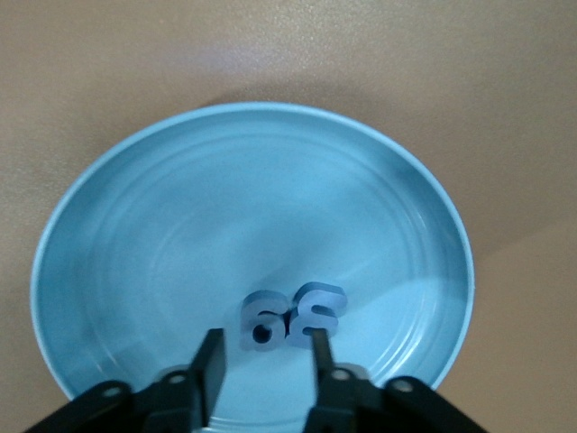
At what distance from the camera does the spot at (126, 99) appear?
5.7 in or so.

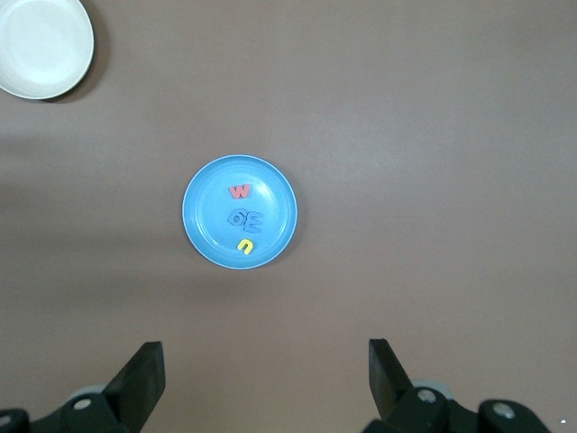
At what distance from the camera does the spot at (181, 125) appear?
24.1 in or so.

